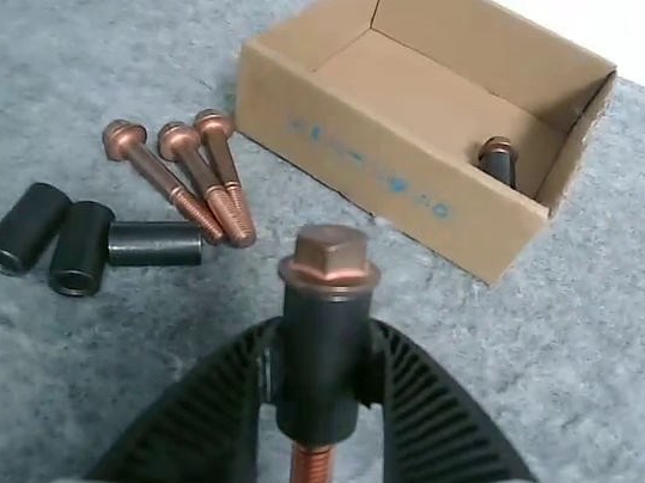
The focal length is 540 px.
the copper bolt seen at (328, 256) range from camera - 4.3 inches
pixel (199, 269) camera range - 8.8 inches
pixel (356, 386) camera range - 4.7 inches
